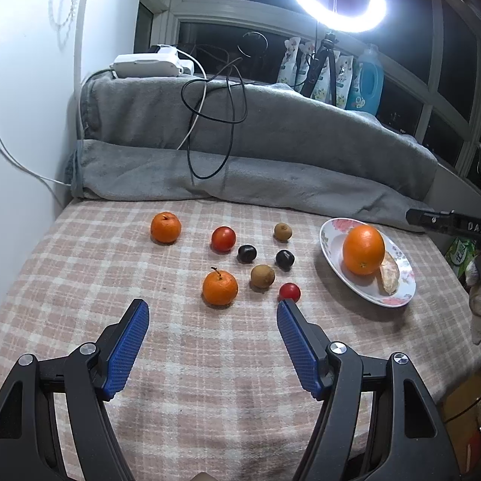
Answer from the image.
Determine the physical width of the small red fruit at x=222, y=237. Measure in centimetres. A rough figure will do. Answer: Roughly 3 cm.
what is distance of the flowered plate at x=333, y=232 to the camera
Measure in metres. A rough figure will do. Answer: Roughly 0.32 m.
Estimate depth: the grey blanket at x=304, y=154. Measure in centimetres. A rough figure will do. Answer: Roughly 39 cm.
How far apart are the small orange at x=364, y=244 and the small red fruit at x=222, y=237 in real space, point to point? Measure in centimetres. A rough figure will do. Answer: Roughly 19 cm.
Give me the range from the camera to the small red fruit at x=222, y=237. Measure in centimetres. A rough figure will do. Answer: Roughly 29 cm.
